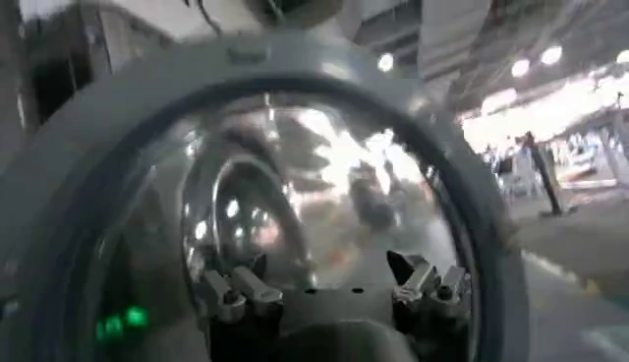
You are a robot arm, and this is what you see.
How far away from the viewer does the spot at pixel (433, 54) sit? Roughly is fine. Answer: 681 cm
How far is the spot at pixel (382, 40) from me, looking through this camera? Roughly is fine. Answer: 620 cm
I'd like the distance from the camera to the spot at pixel (36, 90). Roughly is fine. Answer: 35 cm
Need depth of the spot at pixel (82, 28) from the camera. Roughly is fine. Answer: 43 cm
From the camera, how far is the spot at pixel (52, 31)? Roughly is fine. Answer: 40 cm
Distance of the spot at pixel (17, 32) relative to the spot at pixel (38, 92)? Roughly is fine. Answer: 7 cm
Does the spot at pixel (17, 32) sit beyond the 20 cm mark from the camera? Answer: Yes
how far away is the spot at pixel (38, 92) from the camera in this shot
Roughly is fine. Answer: 35 cm
